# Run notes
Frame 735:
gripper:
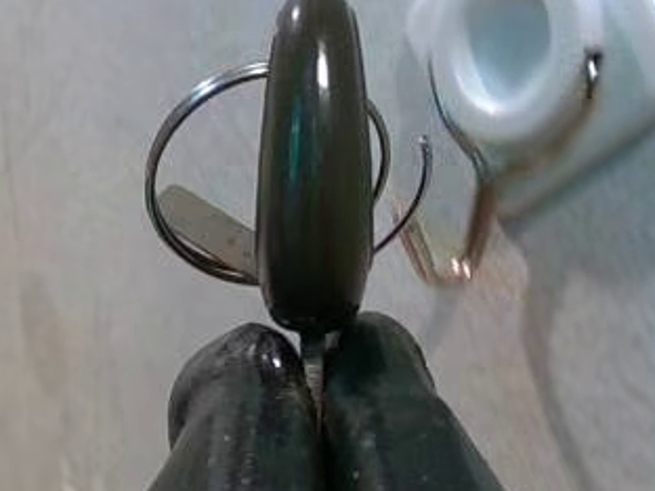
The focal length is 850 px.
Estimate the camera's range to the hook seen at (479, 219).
~15.5 centimetres

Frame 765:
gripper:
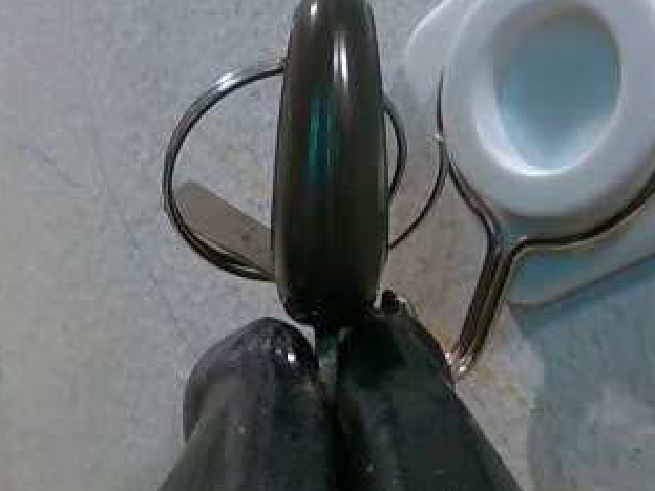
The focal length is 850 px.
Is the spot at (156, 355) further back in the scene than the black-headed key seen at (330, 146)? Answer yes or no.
yes

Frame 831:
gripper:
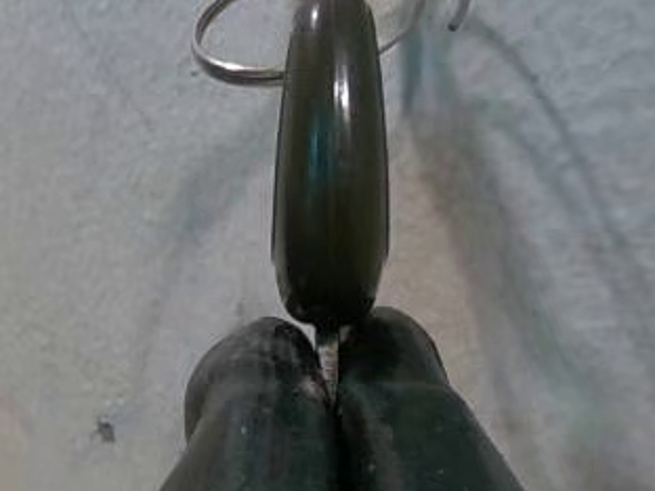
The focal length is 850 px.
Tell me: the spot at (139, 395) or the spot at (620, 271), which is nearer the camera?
the spot at (620, 271)

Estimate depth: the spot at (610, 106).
~10.4 centimetres

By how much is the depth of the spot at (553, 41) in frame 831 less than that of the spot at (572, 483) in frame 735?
3.9 centimetres

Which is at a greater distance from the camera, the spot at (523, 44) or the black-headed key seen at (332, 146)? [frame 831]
the spot at (523, 44)

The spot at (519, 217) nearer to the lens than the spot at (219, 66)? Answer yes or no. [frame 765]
yes

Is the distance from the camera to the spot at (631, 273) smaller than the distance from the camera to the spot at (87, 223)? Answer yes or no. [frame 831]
yes

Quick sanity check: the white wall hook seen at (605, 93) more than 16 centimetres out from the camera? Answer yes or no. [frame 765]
no

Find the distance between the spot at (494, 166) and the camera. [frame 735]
~14.6 centimetres

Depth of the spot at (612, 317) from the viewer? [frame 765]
~10.5 centimetres

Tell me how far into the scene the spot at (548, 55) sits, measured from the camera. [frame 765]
~10.3 centimetres

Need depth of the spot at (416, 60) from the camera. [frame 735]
~16.1 centimetres

